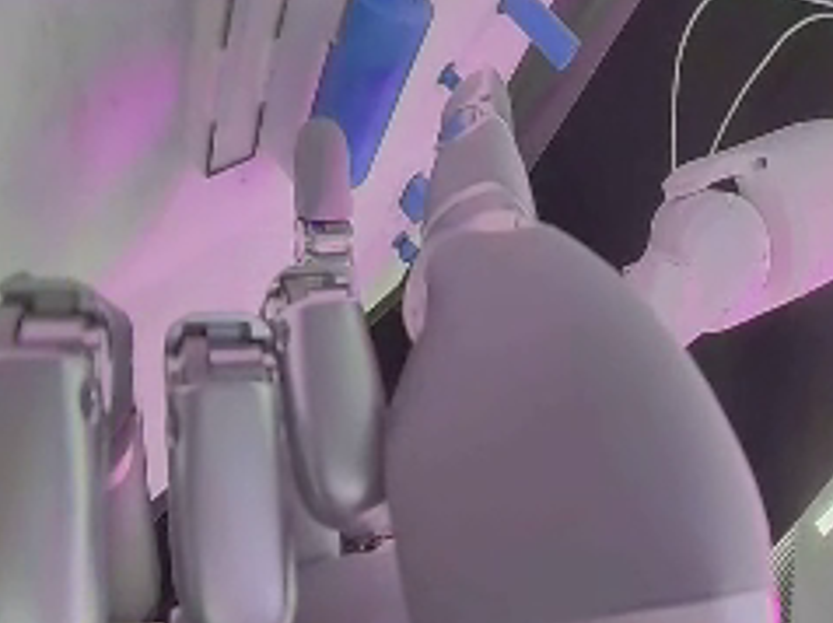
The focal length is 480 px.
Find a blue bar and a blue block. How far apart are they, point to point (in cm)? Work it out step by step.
Blue bar: at (519, 5), depth: about 21.8 cm
Blue block: at (386, 22), depth: about 12.7 cm
Gap in the image plane: about 7.8 cm
Depth gap = 21.8 - 12.7 = 9.1 cm
Total distance = sqrt(gap in the image plane^2 + depth gap^2) = sqrt(7.8^2 + 9.1^2) = 12.0 cm
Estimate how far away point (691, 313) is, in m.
0.306
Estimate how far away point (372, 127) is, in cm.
15.3
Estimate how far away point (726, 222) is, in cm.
29.8
